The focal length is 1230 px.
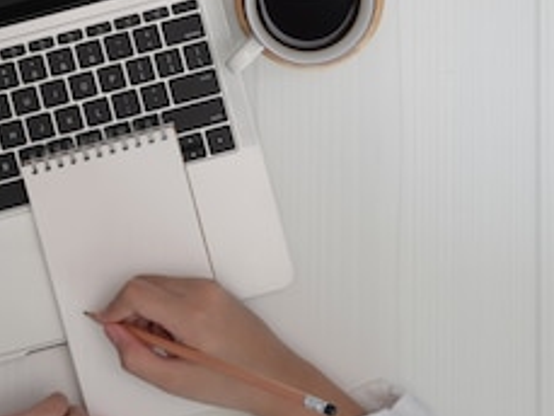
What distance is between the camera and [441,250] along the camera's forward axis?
0.91 m

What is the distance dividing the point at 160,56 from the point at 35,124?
101mm

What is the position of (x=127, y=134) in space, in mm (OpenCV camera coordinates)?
(-105, -53, 885)

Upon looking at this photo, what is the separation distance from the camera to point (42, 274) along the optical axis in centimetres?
91

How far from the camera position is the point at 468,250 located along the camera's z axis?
91 cm

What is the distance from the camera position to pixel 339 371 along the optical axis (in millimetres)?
914

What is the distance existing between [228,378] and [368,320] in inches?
4.3

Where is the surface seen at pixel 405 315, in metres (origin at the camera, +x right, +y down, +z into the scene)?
(0.09, 0.08, 0.91)

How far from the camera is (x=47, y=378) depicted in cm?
93

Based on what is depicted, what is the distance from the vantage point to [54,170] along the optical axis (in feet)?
2.92

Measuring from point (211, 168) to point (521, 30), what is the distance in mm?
248

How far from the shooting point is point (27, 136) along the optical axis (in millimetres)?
893

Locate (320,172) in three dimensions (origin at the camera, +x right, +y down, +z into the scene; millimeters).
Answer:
(32, -26, 906)

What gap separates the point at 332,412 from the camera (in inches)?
34.4

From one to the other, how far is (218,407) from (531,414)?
23 cm

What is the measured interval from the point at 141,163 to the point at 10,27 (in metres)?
0.13

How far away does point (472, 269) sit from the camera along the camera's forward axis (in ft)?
2.97

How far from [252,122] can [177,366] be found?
7.1 inches
